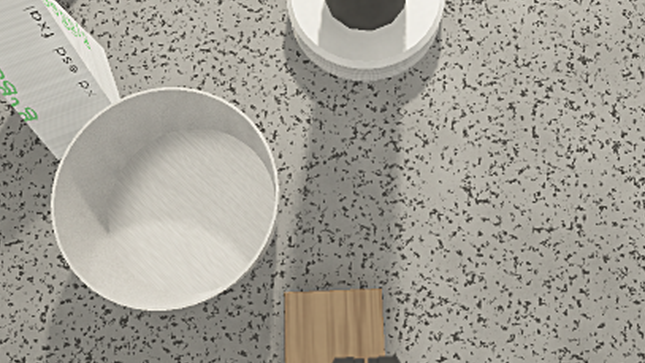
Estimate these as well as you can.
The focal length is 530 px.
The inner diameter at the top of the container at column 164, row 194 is 105 millimeters.
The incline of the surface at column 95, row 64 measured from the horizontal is 90 deg.
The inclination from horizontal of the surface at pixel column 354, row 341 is 0 deg.
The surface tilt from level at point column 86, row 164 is 82 deg.
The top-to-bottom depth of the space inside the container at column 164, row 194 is 41 millimeters.
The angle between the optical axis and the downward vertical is 13 deg.
